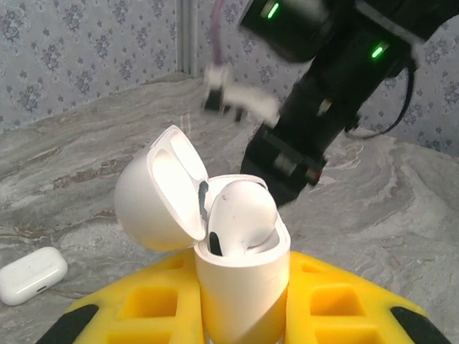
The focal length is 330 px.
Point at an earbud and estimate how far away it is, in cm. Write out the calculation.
Location: (242, 219)
Edges: (209, 218), (276, 218)
Size in pixels = 276 - 209 = 67 px
Physical size ≈ 1.4 cm
Distance from the camera = focal length × physical size / size in pixels = 330 × 1.4 / 67 = 6.9 cm
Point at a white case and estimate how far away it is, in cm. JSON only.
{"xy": [36, 271], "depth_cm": 31.5}
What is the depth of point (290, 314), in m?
0.061
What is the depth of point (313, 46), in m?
0.244
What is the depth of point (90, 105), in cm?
67.5
